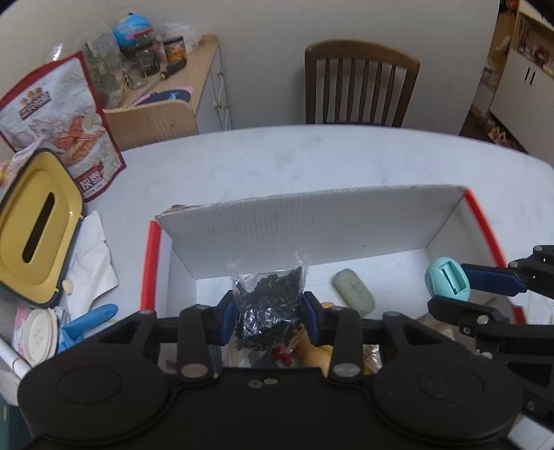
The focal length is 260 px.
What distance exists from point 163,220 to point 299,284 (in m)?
0.11

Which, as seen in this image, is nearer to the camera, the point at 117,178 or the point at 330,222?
the point at 330,222

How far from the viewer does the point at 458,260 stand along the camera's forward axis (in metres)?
0.21

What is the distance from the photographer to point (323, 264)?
0.27 meters

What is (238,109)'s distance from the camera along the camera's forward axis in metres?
1.00

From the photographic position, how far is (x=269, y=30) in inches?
28.26

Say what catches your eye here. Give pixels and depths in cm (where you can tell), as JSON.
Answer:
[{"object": "chair", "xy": [360, 87], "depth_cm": 85.6}, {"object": "soap", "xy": [353, 292], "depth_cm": 23.5}, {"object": "bin lid", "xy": [35, 222]}, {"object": "glove", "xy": [87, 320], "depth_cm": 21.8}, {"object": "tabletop", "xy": [311, 155], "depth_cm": 36.9}, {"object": "clear bag", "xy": [268, 304]}]

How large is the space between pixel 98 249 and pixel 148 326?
0.888 ft

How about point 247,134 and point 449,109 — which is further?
point 449,109

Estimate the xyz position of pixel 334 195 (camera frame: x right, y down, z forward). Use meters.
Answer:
(0.048, -0.030, 0.188)

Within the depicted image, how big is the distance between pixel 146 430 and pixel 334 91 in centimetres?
106.0

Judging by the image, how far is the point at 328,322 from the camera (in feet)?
0.34

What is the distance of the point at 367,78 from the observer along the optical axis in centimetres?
81.9

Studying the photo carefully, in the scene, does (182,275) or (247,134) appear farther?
(247,134)

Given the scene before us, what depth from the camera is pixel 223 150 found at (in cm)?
38.4

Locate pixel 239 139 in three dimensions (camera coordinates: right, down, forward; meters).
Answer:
(-0.051, -0.156, 0.396)

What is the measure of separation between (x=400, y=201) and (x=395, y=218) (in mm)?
24

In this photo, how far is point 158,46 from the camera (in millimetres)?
542
